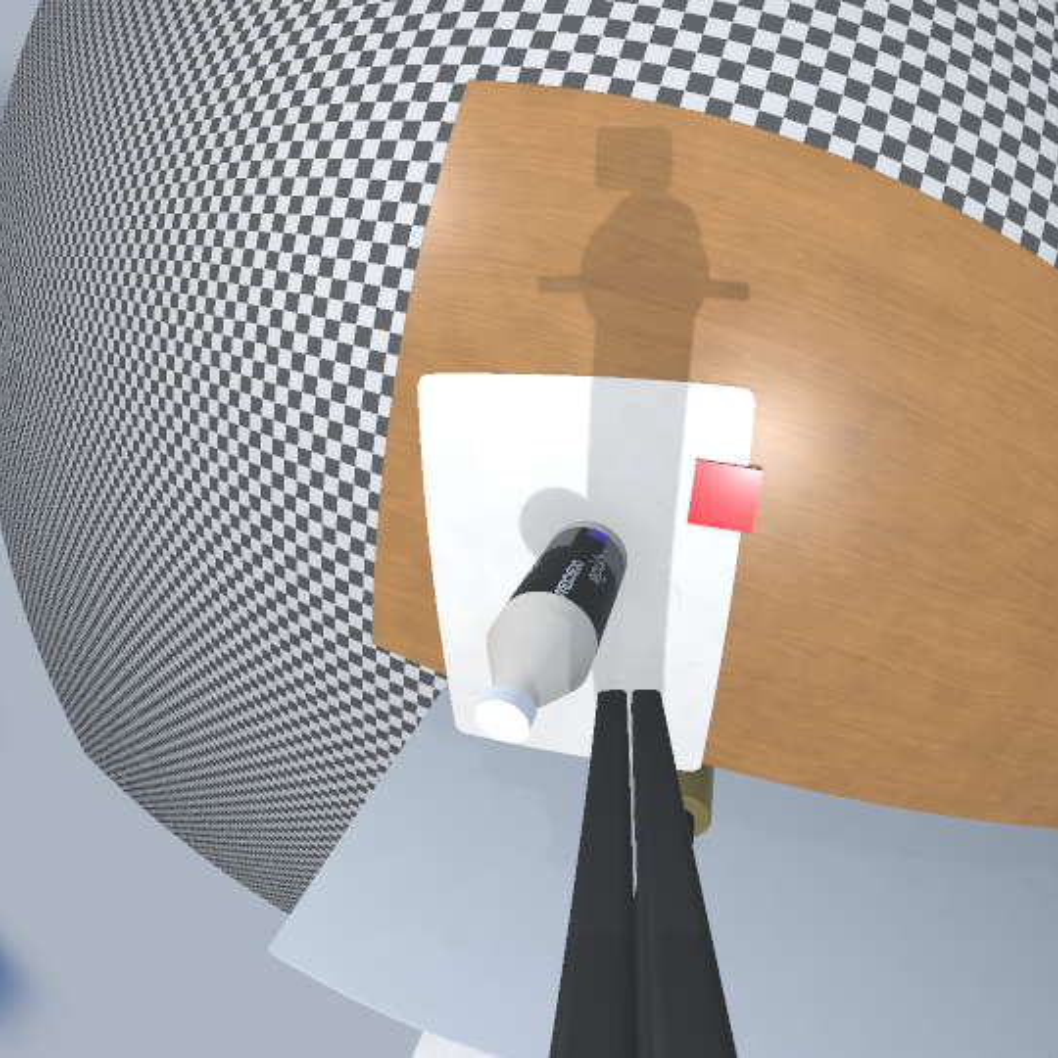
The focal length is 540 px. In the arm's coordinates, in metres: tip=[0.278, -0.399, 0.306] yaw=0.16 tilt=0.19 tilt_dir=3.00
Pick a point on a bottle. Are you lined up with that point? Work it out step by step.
Bottle: at (551, 627)
Going straight down, the gripper lands at: (690, 426)
Gap right in the picture ≈ -0.070 m
Gap up in the picture ≈ -0.088 m
Picture right, in the arm's axes = (cos(yaw), sin(yaw)) = (cos(0.16), sin(0.16)) = (0.987, 0.159)
Picture up, in the arm's axes = (-sin(yaw), cos(yaw)) = (-0.159, 0.987)
Move = gap right × picture right + gap up × picture up = -0.070 × (0.987, 0.159) + (-0.088) × (-0.159, 0.987) = (-0.055, -0.098) m
Goal = tip + move = (0.278, -0.399) + (-0.055, -0.098) = (0.223, -0.497) m
Distance to move = √((-0.055)² + (-0.098)²) = 0.112 m
Lined up (within 0.02 m)? 0.112 ≥ 0.02, so no
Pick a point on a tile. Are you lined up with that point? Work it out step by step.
Tile: at (723, 496)
Going straight down, the gripper lands at: (690, 426)
Gap right in the picture ≈ 0.028 m
Gap up in the picture ≈ -0.052 m
Picture right, in the arm's axes = (cos(yaw), sin(yaw)) = (cos(0.16), sin(0.16)) = (0.987, 0.159)
Picture up, in the arm's axes = (-sin(yaw), cos(yaw)) = (-0.159, 0.987)
Move = gap right × picture right + gap up × picture up = 0.028 × (0.987, 0.159) + (-0.052) × (-0.159, 0.987) = (0.036, -0.047) m
Goal = tip + move = (0.278, -0.399) + (0.036, -0.047) = (0.314, -0.446) m
Distance to move = √(0.036² + (-0.047)²) = 0.059 m
Lined up (within 0.02 m)? 0.059 ≥ 0.02, so no
